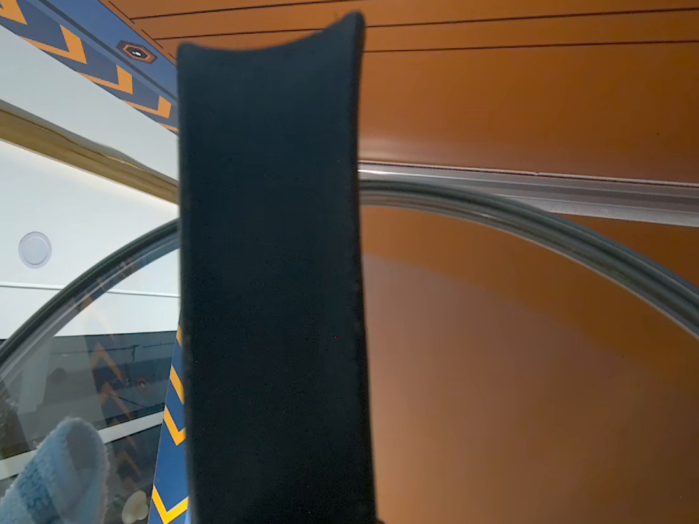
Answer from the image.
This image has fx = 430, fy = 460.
how far away is the spot at (54, 30) from the camera in this shot
(A) 151 mm (B) 838 mm (C) 474 mm (D) 268 mm
(C)
Can you tell me which is farther away, the spot at (140, 26) or the spot at (24, 232)?
(A) the spot at (140, 26) (B) the spot at (24, 232)
(B)
What's the camera depth reading for the spot at (524, 182)?
(A) 343 mm (B) 704 mm
(B)
How far apart, point to point, are the spot at (351, 139) and the spot at (11, 289)?
(A) 8464 mm (B) 976 mm (C) 4120 mm (D) 2005 mm
(D)
camera to the spot at (351, 139) distance pls
(A) 83 mm (B) 640 mm (C) 324 mm (D) 164 mm
(A)
What's the as-the-crow-flies distance from the spot at (24, 232) to the spot at (54, 30)?
(A) 1473 mm (B) 751 mm (C) 383 mm (D) 2891 mm
(A)
Is the spot at (11, 289) at less than 1000 mm from the camera?
(A) No (B) Yes
(A)
At what distance from the camera does the spot at (28, 264) appear?
(A) 1611 mm (B) 1018 mm (C) 643 mm (D) 406 mm
(A)
